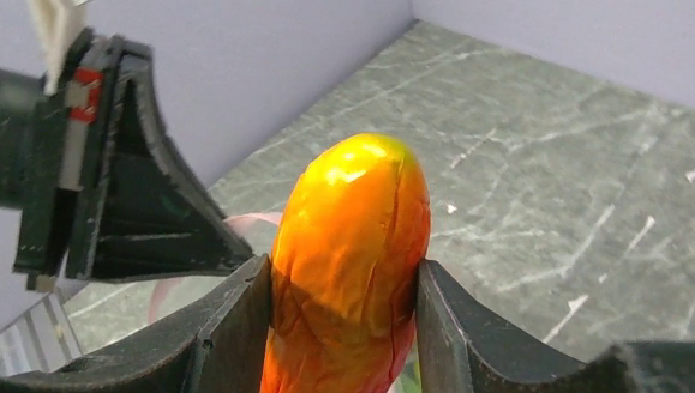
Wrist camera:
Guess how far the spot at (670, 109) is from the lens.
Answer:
roughly 23.2 in
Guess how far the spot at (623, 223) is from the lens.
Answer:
roughly 20.4 in
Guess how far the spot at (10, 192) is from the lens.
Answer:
roughly 8.4 in
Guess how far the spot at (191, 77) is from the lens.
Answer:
roughly 28.1 in
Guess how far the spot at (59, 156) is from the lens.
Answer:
roughly 8.1 in
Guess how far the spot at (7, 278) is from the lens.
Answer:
roughly 27.3 in
